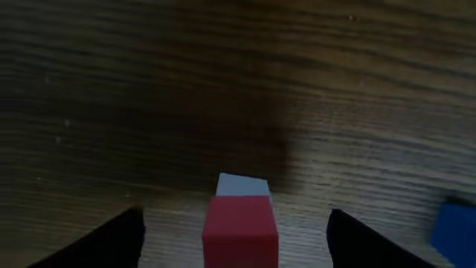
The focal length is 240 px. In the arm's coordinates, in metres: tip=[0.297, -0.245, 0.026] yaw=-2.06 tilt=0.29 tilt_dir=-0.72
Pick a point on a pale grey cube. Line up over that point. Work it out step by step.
Pale grey cube: at (243, 184)
Where the gripper would land: (233, 223)
Error right in the picture ≈ 0.005 m
Error up in the picture ≈ 0.006 m
Picture right, in the arm's axes = (cos(yaw), sin(yaw)) = (cos(-2.06), sin(-2.06)) = (-0.470, -0.883)
Picture up, in the arm's axes = (-sin(yaw), cos(yaw)) = (0.883, -0.470)
Move = error right * picture right + error up * picture up = 0.005 * (-0.470, -0.883) + 0.006 * (0.883, -0.470) = (0.003, -0.007) m
Goal = tip + move = (0.297, -0.245) + (0.003, -0.007) = (0.300, -0.252) m
Length of the move = sqrt(0.003^2 + (-0.007)^2) = 0.008 m
Lined up before moving (within 0.02 m)? 0.008 < 0.02, so yes
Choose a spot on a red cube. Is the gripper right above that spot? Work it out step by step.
Red cube: at (241, 232)
Where the gripper would land: (233, 223)
Error right in the picture ≈ 0.002 m
Error up in the picture ≈ 0.007 m (measured in the arm's xy plane; from this camera angle, the point appears below the landing spot)
Picture right, in the arm's axes = (cos(yaw), sin(yaw)) = (cos(-2.06), sin(-2.06)) = (-0.470, -0.883)
Picture up, in the arm's axes = (-sin(yaw), cos(yaw)) = (0.883, -0.470)
Move = error right * picture right + error up * picture up = 0.002 * (-0.470, -0.883) + 0.007 * (0.883, -0.470) = (0.005, -0.005) m
Goal = tip + move = (0.297, -0.245) + (0.005, -0.005) = (0.302, -0.250) m
Length of the move = sqrt(0.005^2 + (-0.005)^2) = 0.007 m
Lined up (within 0.02 m)? 0.007 < 0.02, so yes
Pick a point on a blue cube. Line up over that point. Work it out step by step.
Blue cube: at (454, 231)
Where the gripper would land: (233, 223)
Error right in the picture ≈ 0.113 m
Error up in the picture ≈ -0.018 m
Picture right, in the arm's axes = (cos(yaw), sin(yaw)) = (cos(-2.06), sin(-2.06)) = (-0.470, -0.883)
Picture up, in the arm's axes = (-sin(yaw), cos(yaw)) = (0.883, -0.470)
Move = error right * picture right + error up * picture up = 0.113 * (-0.470, -0.883) + (-0.018) * (0.883, -0.470) = (-0.069, -0.091) m
Goal = tip + move = (0.297, -0.245) + (-0.069, -0.091) = (0.228, -0.336) m
Length of the move = sqrt((-0.069)^2 + (-0.091)^2) = 0.114 m
Lined up before moving (within 0.02 m)? 0.114 >= 0.02, so no
